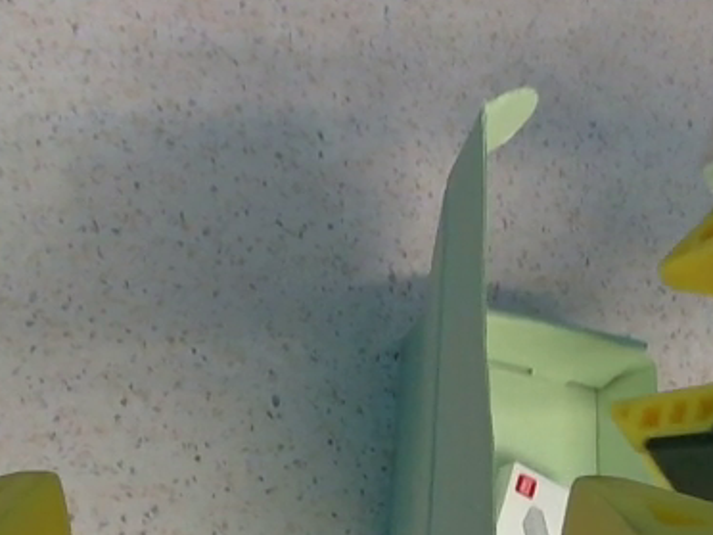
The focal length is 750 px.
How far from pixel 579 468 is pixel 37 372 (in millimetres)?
247

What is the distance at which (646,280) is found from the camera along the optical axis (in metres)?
0.414

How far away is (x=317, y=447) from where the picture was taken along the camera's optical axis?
1.066ft

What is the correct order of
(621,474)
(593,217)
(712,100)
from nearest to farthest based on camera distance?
(621,474), (593,217), (712,100)

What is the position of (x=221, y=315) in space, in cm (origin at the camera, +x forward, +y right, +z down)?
(33.5, -6.1, 2.1)

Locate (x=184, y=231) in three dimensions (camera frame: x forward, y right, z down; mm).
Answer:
(346, -81, -17)

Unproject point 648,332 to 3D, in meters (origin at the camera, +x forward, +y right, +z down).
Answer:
(0.401, 0.152, 0.034)

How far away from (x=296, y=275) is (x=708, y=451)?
0.615 ft

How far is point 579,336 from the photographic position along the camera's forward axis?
0.337 meters

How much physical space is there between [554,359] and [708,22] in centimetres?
30.7

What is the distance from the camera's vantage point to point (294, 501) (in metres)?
0.313

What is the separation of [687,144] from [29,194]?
0.378 m

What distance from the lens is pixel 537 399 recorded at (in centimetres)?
36.6

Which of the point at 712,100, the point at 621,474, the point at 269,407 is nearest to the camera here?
the point at 269,407

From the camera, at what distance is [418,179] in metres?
0.396

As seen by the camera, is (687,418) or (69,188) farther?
(69,188)

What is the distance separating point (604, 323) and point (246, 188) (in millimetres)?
196

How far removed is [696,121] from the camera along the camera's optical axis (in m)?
0.477

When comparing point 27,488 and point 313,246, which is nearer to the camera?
point 27,488

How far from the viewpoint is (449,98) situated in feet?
1.395

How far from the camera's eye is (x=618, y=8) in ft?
1.637

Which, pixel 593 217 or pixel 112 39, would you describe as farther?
pixel 593 217

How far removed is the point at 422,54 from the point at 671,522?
1.259 feet
